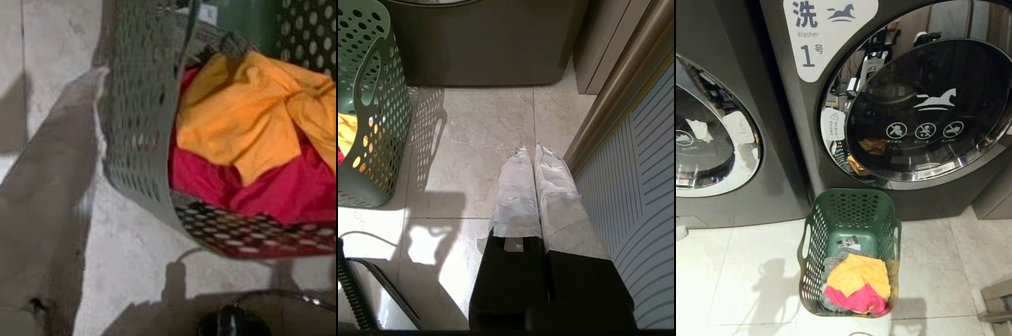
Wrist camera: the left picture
What's the distance from my viewpoint to point (334, 23)? A rough figure will do. Reply in plain English. Depth: 72 cm.
delta depth point (16, 2) vs point (138, 7)? A rough figure will do. Reply in plain English. It's 12 cm deeper.
distance from camera to point (62, 56)? A rough figure will do. Reply in plain English. Looks like 76 cm.
hey which is further back, point (57, 37) or point (300, 141)
Reply in plain English. Point (57, 37) is deeper.
How far apart are point (334, 23) and point (57, 37) in real space, point to point? A rough figure will do. Reply in plain English. That's roughly 32 cm.
How far does point (304, 87) lie from the point of view of this shot? A rough figure will do. Reply in plain English. The camera is 67 cm from point (304, 87).
